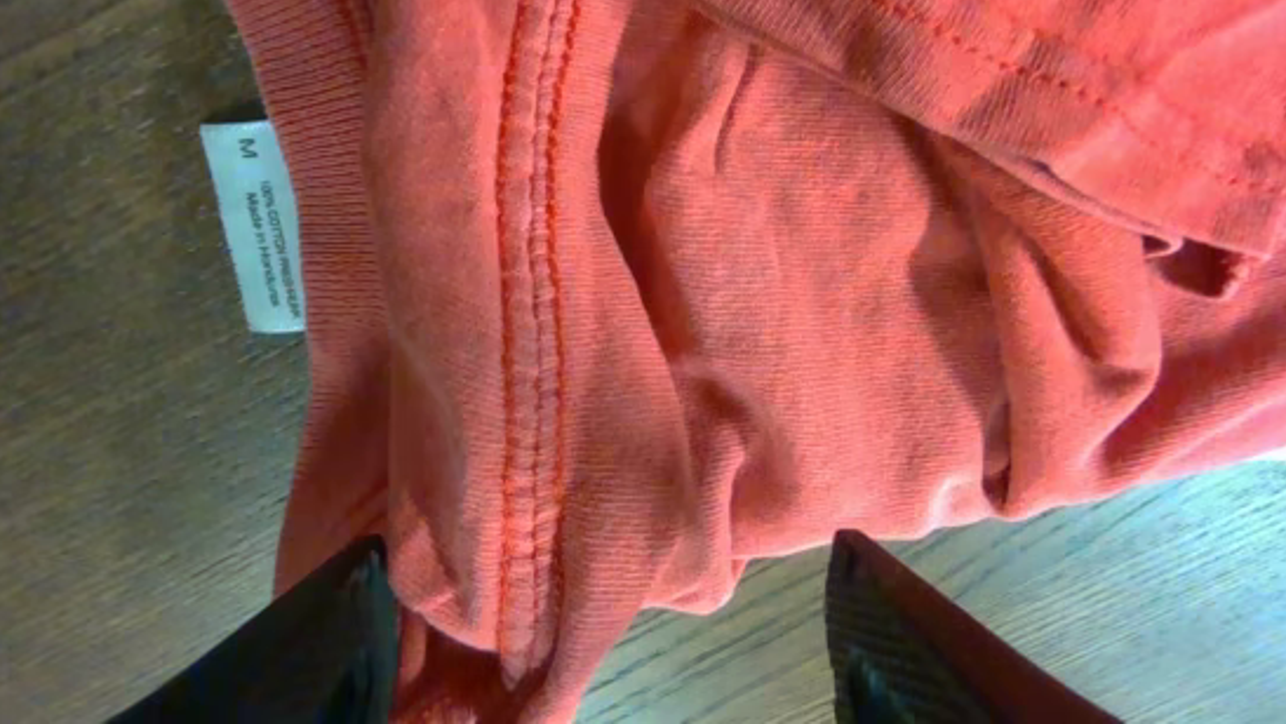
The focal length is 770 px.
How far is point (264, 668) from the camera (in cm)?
6.3
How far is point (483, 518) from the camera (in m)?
0.093
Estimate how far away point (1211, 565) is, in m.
0.166
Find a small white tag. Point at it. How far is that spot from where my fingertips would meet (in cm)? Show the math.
Where the fingertips would meet: pixel (610, 573), depth ≈ 9.5 cm
Small white tag: pixel (250, 175), depth ≈ 11.3 cm
Ahead = object depth - fingertip depth = 11.3 - 9.5 = 1.8 cm
Right of the fingertips ≈ -5.4 cm
Down from the fingertips ≈ -5.3 cm
Distance = √(ahead² + right² + down²) = √(1.8² + (-5.4)² + (-5.3)²) = 7.8 cm
